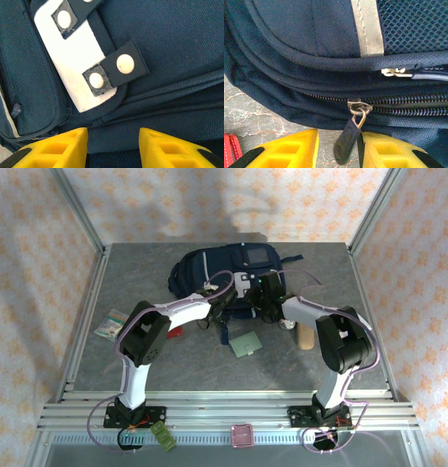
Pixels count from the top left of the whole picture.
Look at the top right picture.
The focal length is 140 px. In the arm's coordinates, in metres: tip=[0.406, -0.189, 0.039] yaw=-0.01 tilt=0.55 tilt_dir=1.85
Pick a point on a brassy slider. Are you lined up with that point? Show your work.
Brassy slider: at (359, 105)
Where the gripper would land: (336, 135)
Error right in the image ≈ 0.017 m
Error up in the image ≈ 0.022 m
Image right, in the arm's axes = (cos(yaw), sin(yaw)) = (cos(-0.01), sin(-0.01)) = (1.000, -0.010)
Image up, in the arm's axes = (-sin(yaw), cos(yaw)) = (0.010, 1.000)
Move = error right × image right + error up × image up = 0.017 × (1.000, -0.010) + 0.022 × (0.010, 1.000) = (0.017, 0.022) m
Goal = tip + move = (0.406, -0.189) + (0.017, 0.022) = (0.423, -0.167) m
Distance to move = √(0.017² + 0.022²) = 0.028 m
Lined up (within 0.02 m)? 0.028 ≥ 0.02, so no
